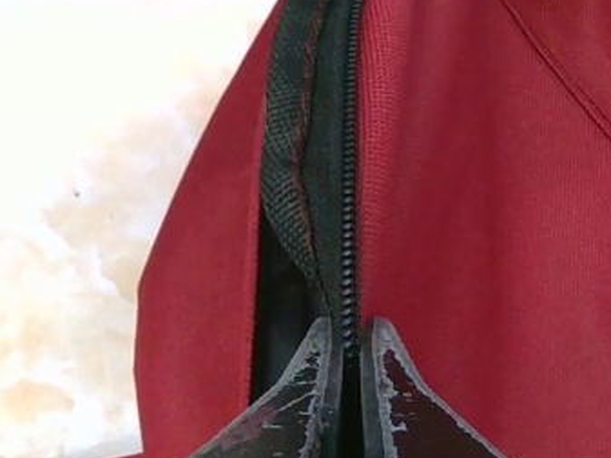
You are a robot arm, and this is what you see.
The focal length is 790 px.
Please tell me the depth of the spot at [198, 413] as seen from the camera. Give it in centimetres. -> 21.0 centimetres
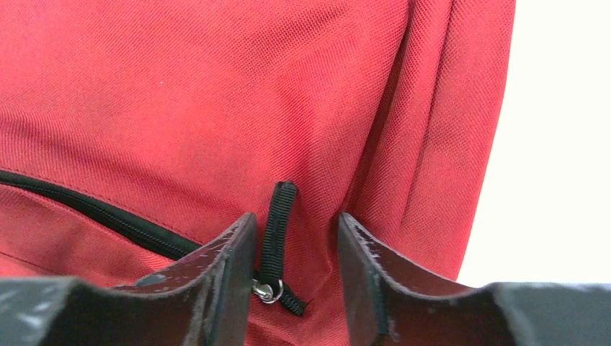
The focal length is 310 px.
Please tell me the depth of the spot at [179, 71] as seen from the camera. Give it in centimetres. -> 14.5 centimetres
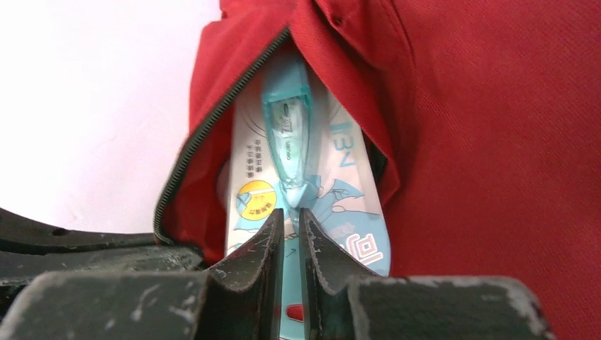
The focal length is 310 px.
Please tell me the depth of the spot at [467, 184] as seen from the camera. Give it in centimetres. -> 12.4 centimetres
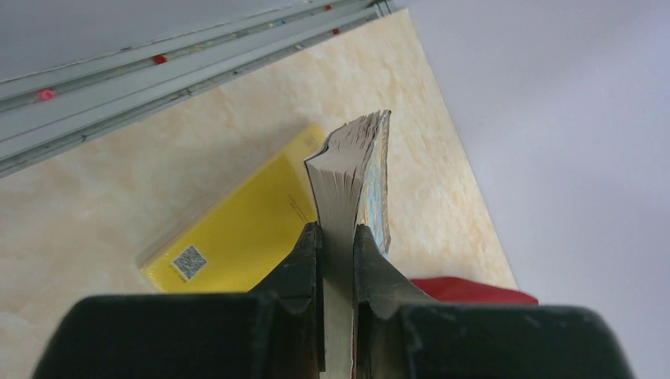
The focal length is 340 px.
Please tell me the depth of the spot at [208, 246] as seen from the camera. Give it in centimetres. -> 25.3 centimetres
